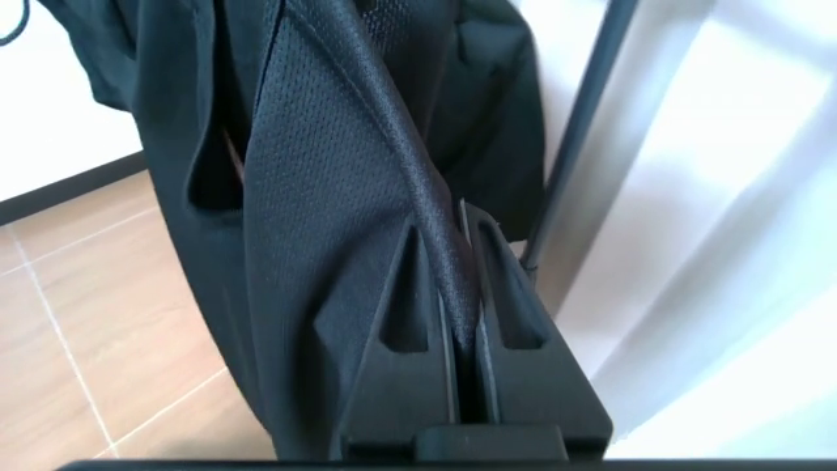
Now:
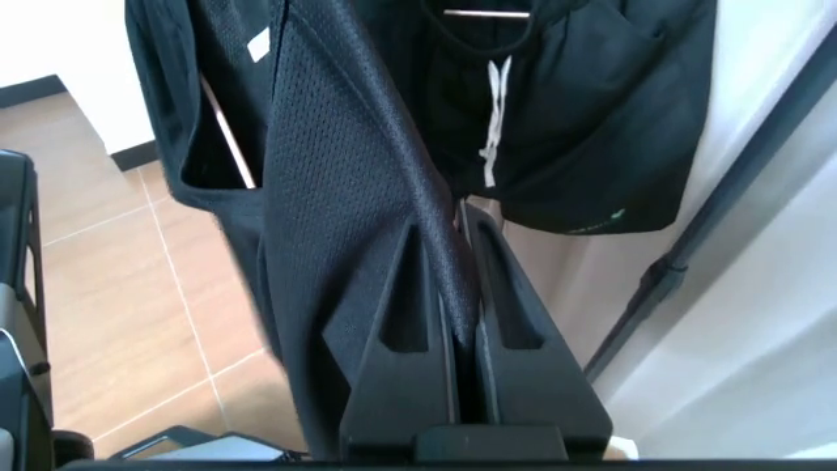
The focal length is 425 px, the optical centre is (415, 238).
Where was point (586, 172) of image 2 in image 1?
[458, 193]
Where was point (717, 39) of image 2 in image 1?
[541, 78]
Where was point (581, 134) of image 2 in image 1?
[448, 160]
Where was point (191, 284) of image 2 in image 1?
[83, 346]
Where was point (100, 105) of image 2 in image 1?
out of view
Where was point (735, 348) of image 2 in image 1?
[605, 332]
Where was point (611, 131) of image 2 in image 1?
[472, 156]
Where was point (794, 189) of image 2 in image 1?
[615, 194]
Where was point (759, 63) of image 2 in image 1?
[573, 96]
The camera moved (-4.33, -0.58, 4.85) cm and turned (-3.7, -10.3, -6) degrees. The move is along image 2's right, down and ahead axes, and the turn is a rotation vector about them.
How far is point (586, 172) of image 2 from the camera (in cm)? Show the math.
Match in image 1: (458, 193)
Lens distortion: small
Without the rotation = (458, 193) rotated by (3.7, 10.3, 6) degrees = (544, 172)
Disparity in x = 544 - 586 = -42 px
Pixels from centre = 544 - 415 = 129 px
Depth = (focal length * move right - pixels from centre * move ahead) / disparity = (425 * (-4.33) - 129 * 4.85) / (-42) = (-1840.25 - 625.65) / (-42) = -2465.9 / (-42) = 58.7 cm
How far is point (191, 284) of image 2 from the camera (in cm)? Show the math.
Match in image 1: (83, 346)
Lens distortion: small
Without the rotation = (83, 346) rotated by (3.7, 10.3, 6) degrees = (188, 280)
Disparity in y = 280 - 284 = -4 px, too small to triangulate
Depth ≈ 134.7 cm
